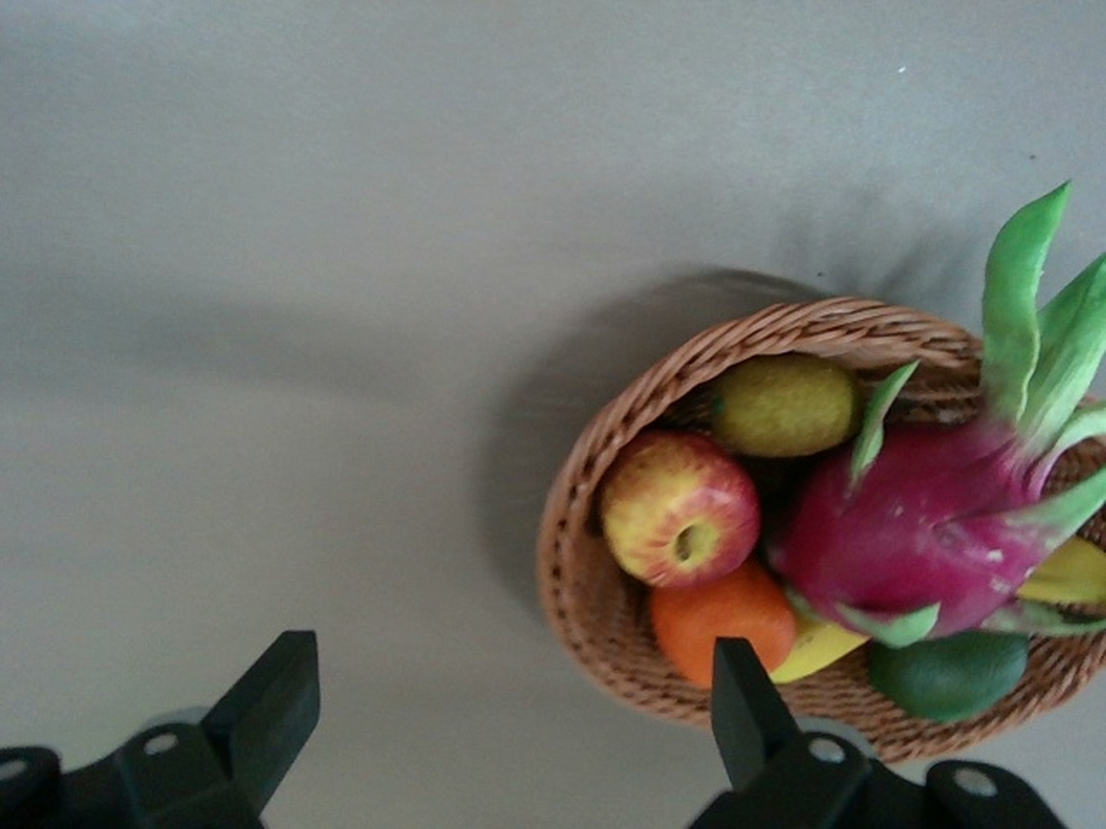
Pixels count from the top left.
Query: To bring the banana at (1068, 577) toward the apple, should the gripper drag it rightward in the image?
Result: no
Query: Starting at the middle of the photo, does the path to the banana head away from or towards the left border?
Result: away from
